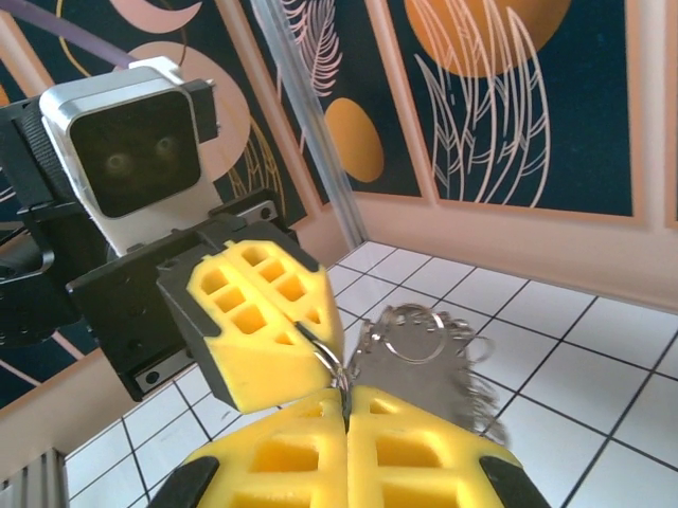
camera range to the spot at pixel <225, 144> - 806 millimeters
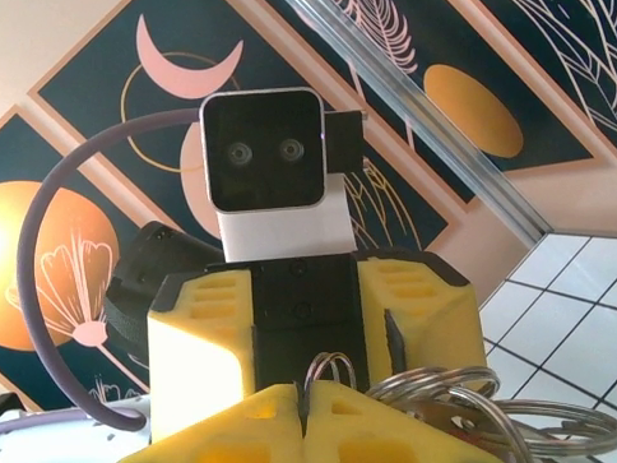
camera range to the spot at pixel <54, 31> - 745 millimeters
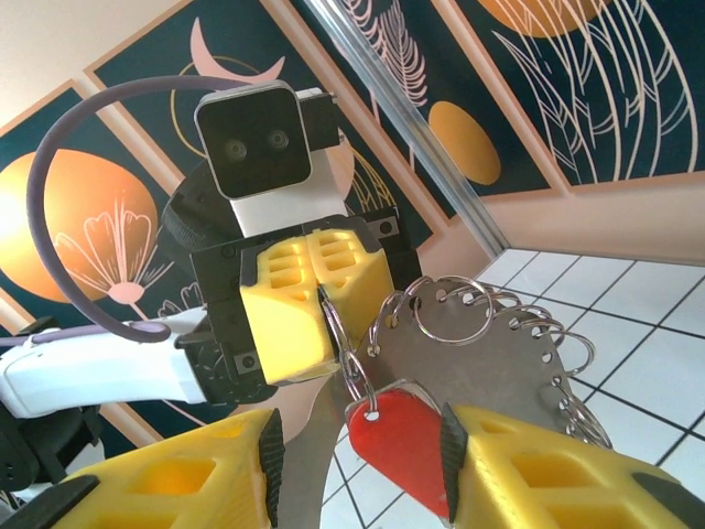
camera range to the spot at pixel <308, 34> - 806 millimeters
